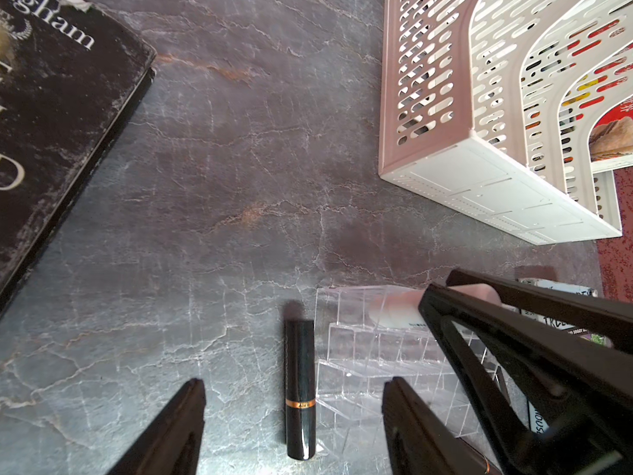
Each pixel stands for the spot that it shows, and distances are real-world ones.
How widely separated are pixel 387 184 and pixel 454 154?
0.224 feet

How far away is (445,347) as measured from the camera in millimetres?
138

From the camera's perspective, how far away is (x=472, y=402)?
0.129 metres

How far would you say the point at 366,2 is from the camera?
0.308m

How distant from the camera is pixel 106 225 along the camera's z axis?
0.152 m

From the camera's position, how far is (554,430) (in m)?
0.108

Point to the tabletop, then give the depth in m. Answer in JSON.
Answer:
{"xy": [219, 172], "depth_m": 0.193}

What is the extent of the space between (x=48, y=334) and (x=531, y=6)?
1.427ft

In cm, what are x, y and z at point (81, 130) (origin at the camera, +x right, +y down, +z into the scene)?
(-11.6, -4.9, 13.3)

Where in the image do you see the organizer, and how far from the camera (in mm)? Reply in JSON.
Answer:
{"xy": [358, 374], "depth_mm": 240}

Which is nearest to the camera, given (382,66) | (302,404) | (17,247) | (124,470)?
(124,470)

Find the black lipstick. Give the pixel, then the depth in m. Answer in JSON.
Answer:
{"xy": [300, 387], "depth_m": 0.191}

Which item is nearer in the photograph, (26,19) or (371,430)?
(26,19)

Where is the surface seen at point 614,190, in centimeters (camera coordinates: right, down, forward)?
(37.7, -5.8, 39.9)

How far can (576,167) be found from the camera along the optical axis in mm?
366

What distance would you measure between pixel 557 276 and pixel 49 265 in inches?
24.40

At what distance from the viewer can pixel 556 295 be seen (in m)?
0.130

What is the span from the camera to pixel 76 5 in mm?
136

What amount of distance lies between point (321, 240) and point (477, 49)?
0.875 ft
